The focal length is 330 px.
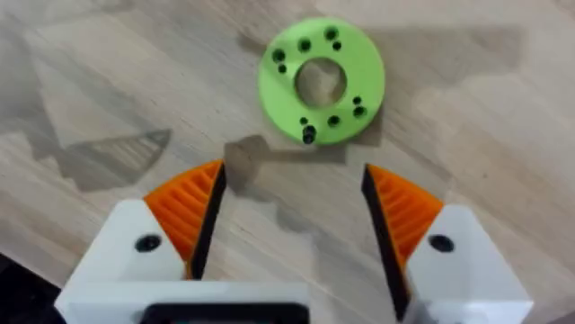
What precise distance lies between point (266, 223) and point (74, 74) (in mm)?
195

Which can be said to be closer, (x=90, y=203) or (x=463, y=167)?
(x=463, y=167)

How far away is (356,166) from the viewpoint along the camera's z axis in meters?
0.263

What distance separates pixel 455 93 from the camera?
240mm

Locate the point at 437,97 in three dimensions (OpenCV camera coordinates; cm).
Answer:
(10.7, -4.4, 24.2)

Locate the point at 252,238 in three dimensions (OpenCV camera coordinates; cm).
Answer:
(-3.5, 7.1, 29.1)

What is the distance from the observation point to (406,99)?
0.800 ft

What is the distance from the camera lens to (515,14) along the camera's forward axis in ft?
0.731

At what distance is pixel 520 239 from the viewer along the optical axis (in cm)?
27.0

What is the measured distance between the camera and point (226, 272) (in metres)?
0.305

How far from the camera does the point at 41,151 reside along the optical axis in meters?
0.280

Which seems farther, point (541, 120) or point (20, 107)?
point (20, 107)

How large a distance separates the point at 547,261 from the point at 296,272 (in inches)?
8.34

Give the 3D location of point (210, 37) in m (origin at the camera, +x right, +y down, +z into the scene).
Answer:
(-0.059, -0.088, 0.241)

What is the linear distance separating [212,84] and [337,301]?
0.221m

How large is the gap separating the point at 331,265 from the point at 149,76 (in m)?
0.219

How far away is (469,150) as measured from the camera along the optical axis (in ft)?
0.824

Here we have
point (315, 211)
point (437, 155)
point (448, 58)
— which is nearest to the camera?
point (448, 58)

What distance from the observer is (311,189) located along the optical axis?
0.272m

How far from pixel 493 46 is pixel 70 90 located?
12.61 inches

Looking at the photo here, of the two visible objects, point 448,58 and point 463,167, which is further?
point 463,167

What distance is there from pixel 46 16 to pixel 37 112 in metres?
0.077

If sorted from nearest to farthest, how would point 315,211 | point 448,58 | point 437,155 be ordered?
point 448,58 < point 437,155 < point 315,211
